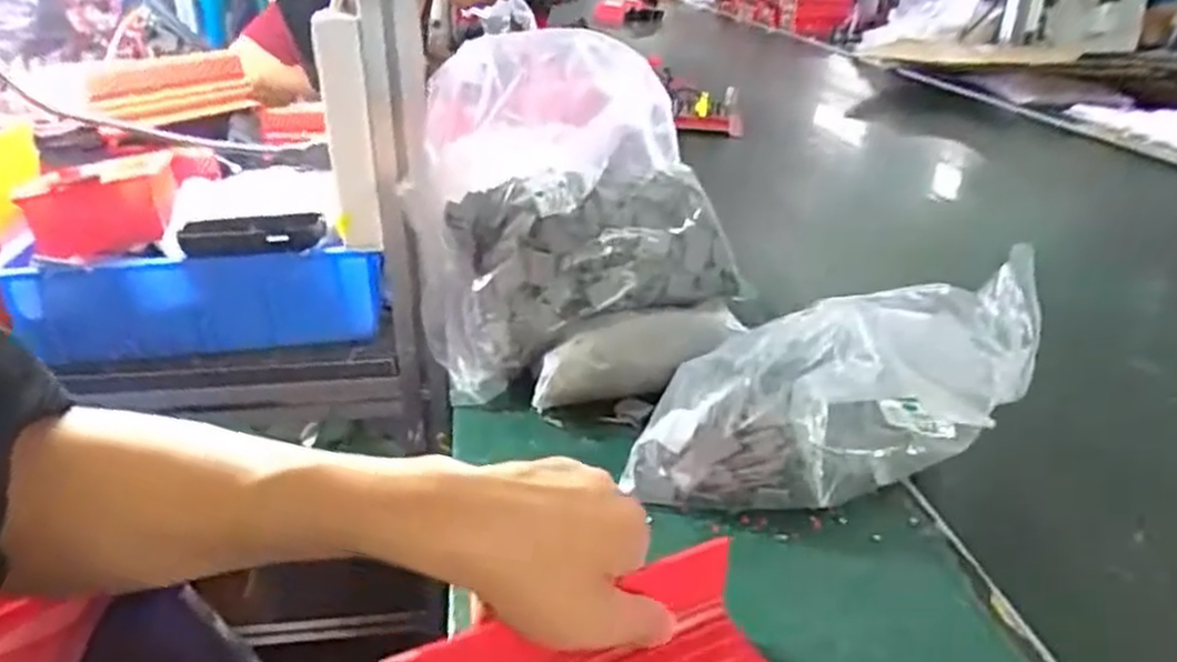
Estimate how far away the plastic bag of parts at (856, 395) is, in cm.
51.1
